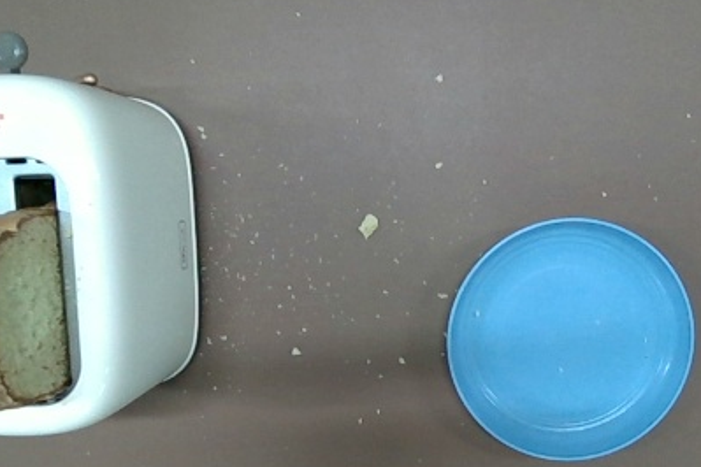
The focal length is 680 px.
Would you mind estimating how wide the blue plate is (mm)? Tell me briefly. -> Just about 197 millimetres.
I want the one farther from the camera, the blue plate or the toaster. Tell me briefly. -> Farther: the blue plate
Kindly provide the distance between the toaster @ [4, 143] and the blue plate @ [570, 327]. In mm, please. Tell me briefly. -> Straight line: 426 millimetres.
